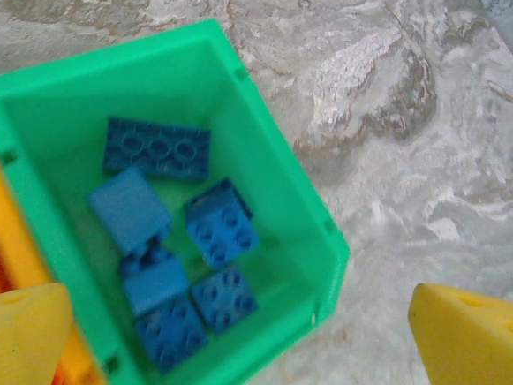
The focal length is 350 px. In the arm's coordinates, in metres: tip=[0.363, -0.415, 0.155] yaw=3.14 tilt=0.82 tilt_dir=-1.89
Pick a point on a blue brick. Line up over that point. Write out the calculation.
Blue brick: pixel (164, 150)
Where the gripper would land: (179, 296)
Gap right in the image ≈ -0.011 m
Gap up in the image ≈ 0.085 m
Image right, in the arm's axes = (cos(yaw), sin(yaw)) = (cos(3.14), sin(3.14)) = (-1.000, 0.002)
Image up, in the arm's axes = (-sin(yaw), cos(yaw)) = (-0.002, -1.000)
Move = gap right × image right + gap up × image up = -0.011 × (-1.000, 0.002) + 0.085 × (-0.002, -1.000) = (0.011, -0.085) m
Goal = tip + move = (0.363, -0.415) + (0.011, -0.085) = (0.374, -0.500) m
Length of the move = √(0.011² + (-0.085)²) = 0.086 m
Lined up before the move (within 0.02 m)? 0.086 ≥ 0.02, so no
